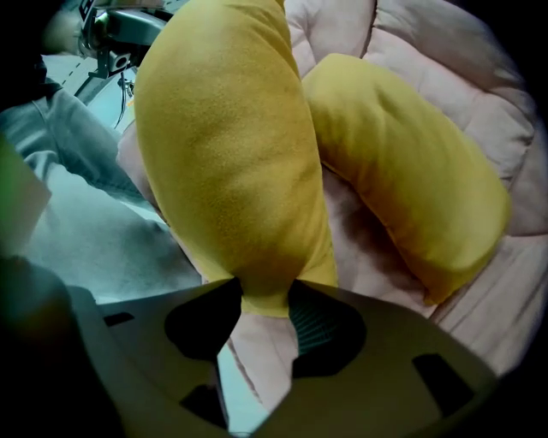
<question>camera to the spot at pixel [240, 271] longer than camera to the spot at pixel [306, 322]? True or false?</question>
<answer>true</answer>
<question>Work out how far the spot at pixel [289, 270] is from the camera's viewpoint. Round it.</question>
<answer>approximately 11 centimetres</answer>
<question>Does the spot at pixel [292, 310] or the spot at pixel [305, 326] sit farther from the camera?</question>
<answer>the spot at pixel [292, 310]</answer>
